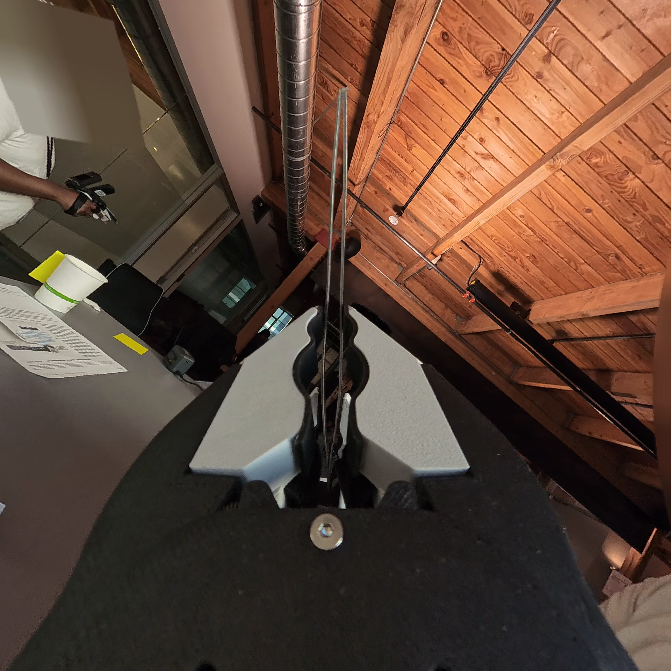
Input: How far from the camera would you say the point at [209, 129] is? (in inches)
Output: 106.5
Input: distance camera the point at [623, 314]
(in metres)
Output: 2.588
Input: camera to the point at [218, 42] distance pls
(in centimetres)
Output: 218.8
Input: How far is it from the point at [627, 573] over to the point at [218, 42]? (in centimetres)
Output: 883.2
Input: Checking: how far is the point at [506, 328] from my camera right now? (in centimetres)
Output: 324.2
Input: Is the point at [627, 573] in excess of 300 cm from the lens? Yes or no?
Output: Yes.
